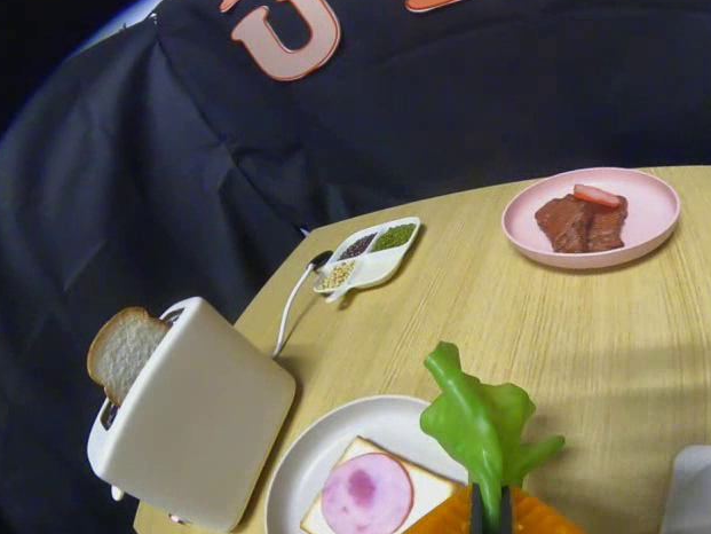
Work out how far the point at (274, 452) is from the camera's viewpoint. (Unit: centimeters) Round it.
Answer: 35 cm
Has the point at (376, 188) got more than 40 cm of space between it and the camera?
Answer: yes
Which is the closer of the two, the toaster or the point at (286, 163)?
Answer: the toaster
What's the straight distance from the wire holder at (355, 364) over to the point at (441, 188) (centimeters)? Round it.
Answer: I don't see the wire holder anywhere in the frame.
